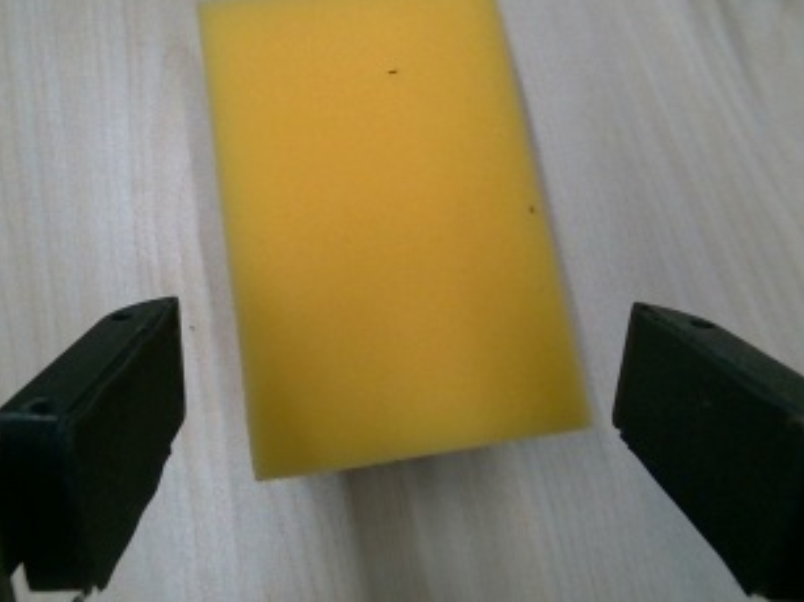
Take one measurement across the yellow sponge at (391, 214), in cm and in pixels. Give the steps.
True size ≈ 6.7 cm
Opposite edges: (229, 242), (537, 190)
Size in pixels = √((537 − 229)² + (242 − 190)²) = 312 px
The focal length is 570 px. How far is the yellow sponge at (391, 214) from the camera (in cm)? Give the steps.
Depth = focal length × true size ÷ size in pixels = 570 × 6.7 ÷ 312 = 12.2 cm
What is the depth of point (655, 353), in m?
0.080
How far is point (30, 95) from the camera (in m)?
0.169
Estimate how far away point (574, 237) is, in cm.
15.4
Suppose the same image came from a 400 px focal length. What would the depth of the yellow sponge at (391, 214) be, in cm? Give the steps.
Depth = focal length × true size ÷ size in pixels = 400 × 6.7 ÷ 312 = 8.6 cm
